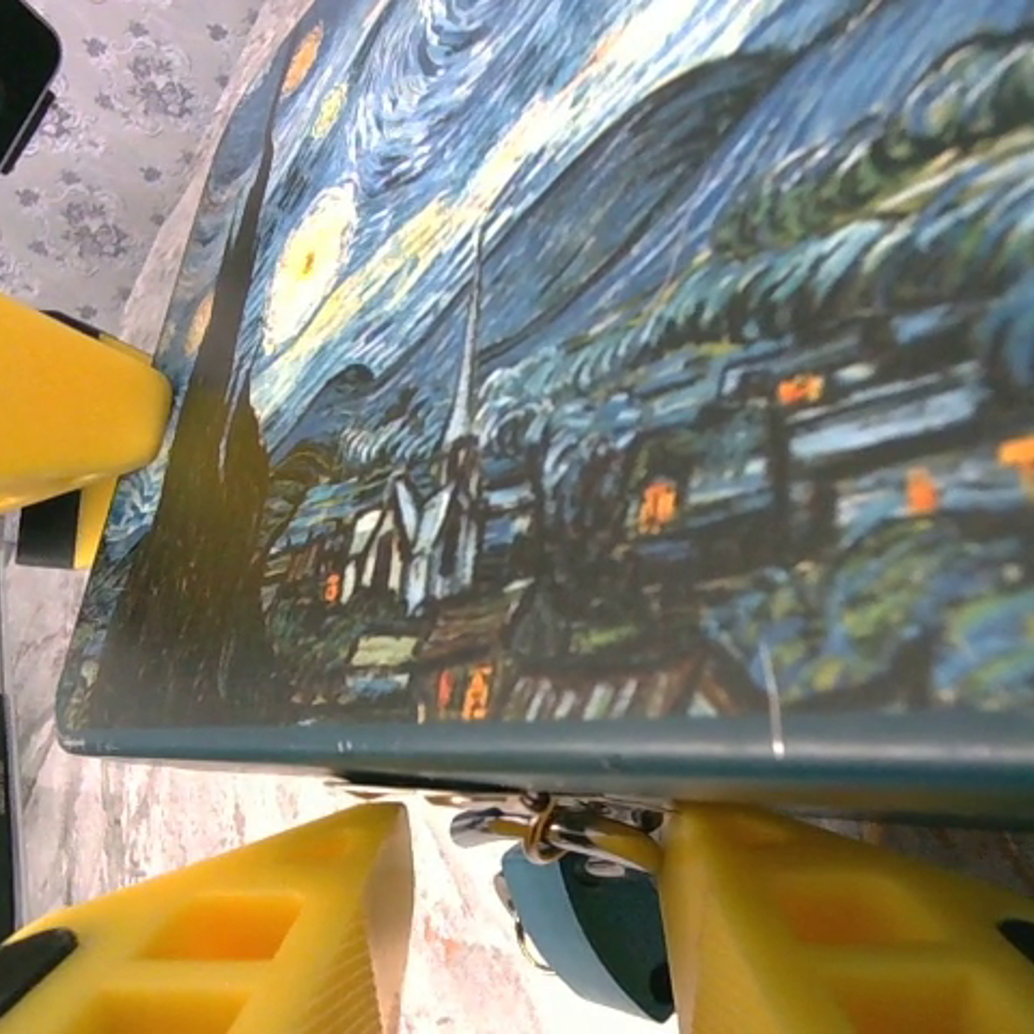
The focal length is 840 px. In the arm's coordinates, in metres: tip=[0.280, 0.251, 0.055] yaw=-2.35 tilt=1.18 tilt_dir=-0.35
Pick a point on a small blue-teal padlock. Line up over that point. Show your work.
Small blue-teal padlock: pixel (604, 944)
Going straight down, the gripper lands at: (533, 836)
Offset right in the picture ≈ -0.001 m
Offset up in the picture ≈ -0.010 m
Picture right, in the arm's axes = (cos(yaw), sin(yaw)) = (cos(-2.35), sin(-2.35)) = (-0.703, -0.711)
Picture up, in the arm's axes = (-sin(yaw), cos(yaw)) = (0.711, -0.703)
Move = offset right * picture right + offset up * picture up = -0.001 * (-0.703, -0.711) + (-0.010) * (0.711, -0.703) = (-0.006, 0.008) m
Goal = tip + move = (0.280, 0.251) + (-0.006, 0.008) = (0.274, 0.259) m
Distance to move = sqrt((-0.006)^2 + 0.008^2) = 0.010 m
Lined up already (within 0.02 m)? 0.010 < 0.02, so yes
